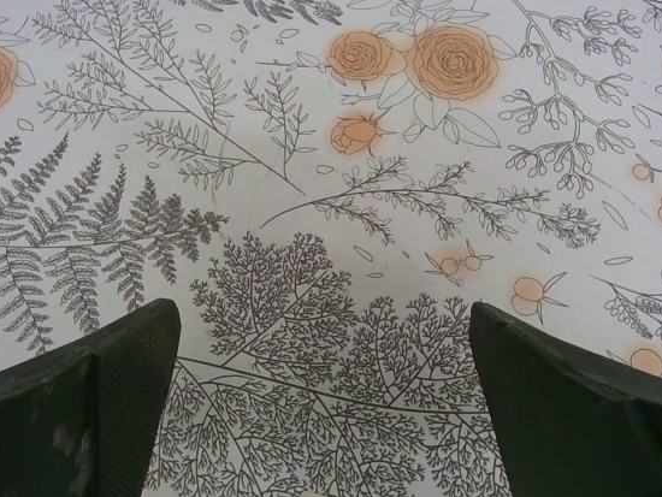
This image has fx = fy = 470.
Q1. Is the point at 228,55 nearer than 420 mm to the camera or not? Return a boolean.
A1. True

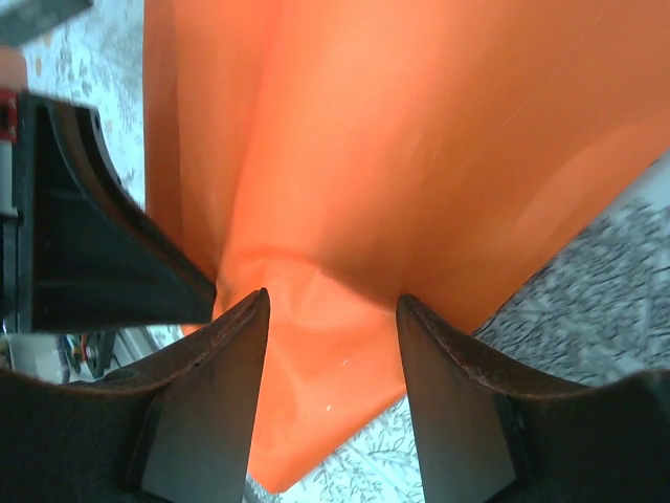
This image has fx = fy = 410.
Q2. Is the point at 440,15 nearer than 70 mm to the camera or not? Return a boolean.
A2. False

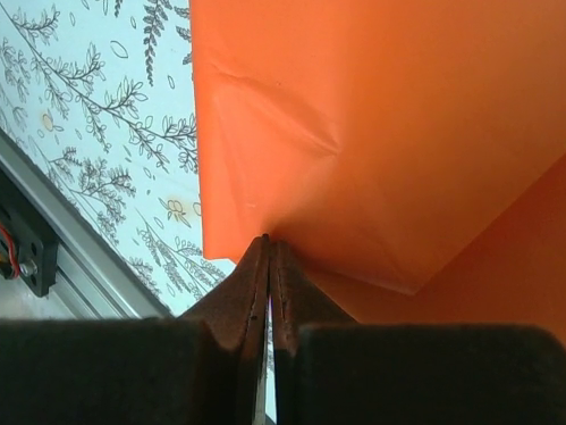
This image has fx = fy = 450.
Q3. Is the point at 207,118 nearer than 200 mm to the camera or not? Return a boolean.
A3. True

